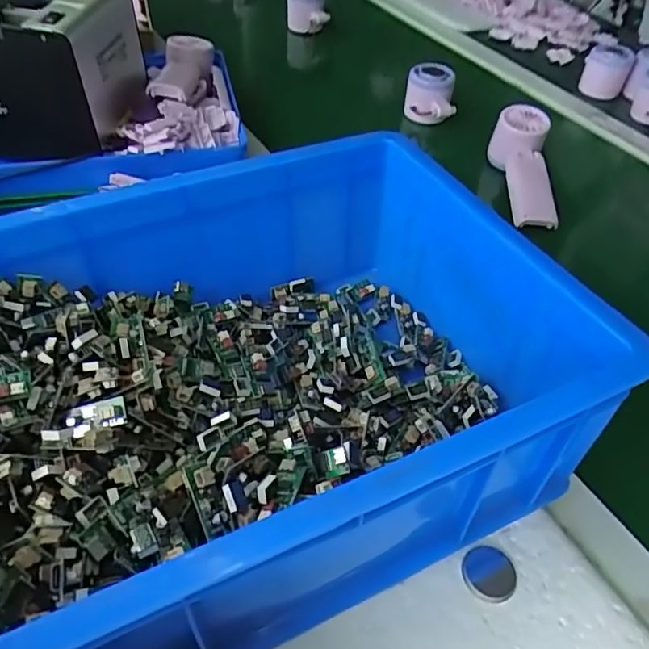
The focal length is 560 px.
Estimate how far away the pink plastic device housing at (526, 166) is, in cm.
58.6
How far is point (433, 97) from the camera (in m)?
0.665
